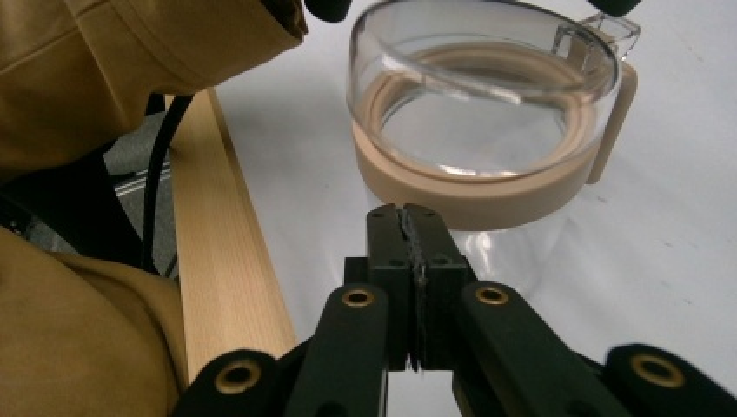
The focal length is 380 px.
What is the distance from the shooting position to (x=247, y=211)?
0.789ft

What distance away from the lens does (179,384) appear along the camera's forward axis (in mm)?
196

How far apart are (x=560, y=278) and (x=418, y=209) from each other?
0.362ft

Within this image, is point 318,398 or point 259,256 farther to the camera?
point 259,256

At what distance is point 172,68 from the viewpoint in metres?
0.18

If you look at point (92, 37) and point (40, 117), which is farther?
point (40, 117)

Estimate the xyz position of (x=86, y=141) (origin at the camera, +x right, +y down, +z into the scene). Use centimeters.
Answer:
(-18.1, -4.3, 24.1)

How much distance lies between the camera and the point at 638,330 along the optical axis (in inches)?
6.34

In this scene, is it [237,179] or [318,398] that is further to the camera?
[237,179]

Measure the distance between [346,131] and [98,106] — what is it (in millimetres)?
151

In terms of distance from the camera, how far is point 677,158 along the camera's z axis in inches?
8.44

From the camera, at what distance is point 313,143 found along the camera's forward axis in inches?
10.33

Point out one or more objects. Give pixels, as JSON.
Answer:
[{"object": "jar", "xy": [485, 131]}]

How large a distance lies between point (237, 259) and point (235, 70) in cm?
10.5

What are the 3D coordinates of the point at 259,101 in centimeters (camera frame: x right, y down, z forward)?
(-8.6, -8.5, 30.2)

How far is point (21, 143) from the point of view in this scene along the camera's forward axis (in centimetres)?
22.4

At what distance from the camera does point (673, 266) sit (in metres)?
0.18

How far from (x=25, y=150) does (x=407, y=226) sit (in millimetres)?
258
